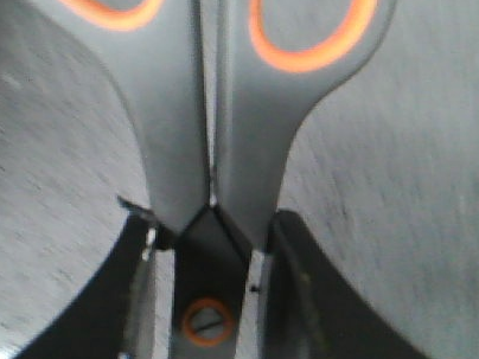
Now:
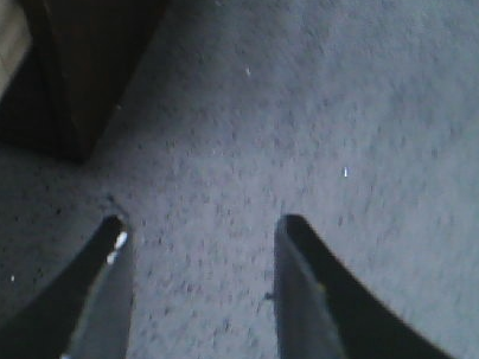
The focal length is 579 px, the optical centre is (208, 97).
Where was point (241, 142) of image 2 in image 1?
[16, 203]
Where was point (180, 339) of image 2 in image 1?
out of view
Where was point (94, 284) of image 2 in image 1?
on the gripper
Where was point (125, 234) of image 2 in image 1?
on the gripper
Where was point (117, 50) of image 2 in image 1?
out of view
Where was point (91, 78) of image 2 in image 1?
out of view
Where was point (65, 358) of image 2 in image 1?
on the gripper
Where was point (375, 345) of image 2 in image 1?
on the gripper
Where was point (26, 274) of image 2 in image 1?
out of view
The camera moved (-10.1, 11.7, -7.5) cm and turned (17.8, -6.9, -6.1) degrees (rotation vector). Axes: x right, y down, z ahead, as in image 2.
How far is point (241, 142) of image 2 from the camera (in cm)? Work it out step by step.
Same point in image 1: (16, 203)
Lens distortion: small
Without the rotation = (16, 203) rotated by (-17.8, 6.9, 6.1) degrees = (54, 379)
Shift in y = 379 - 142 = 237 px
Pixels from centre = 379 - 97 = 282 px
Depth = (focal length × move down - pixels from centre × move ahead) / shift = (579 × 11.7 - 282 × (-7.5)) / 237 = (6774.3 - (-2115)) / 237 = 8889.3 / 237 = 37.5 cm
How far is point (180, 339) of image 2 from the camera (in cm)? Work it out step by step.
Same point in image 1: out of view, so can't triangulate
Depth ≈ 30.5 cm
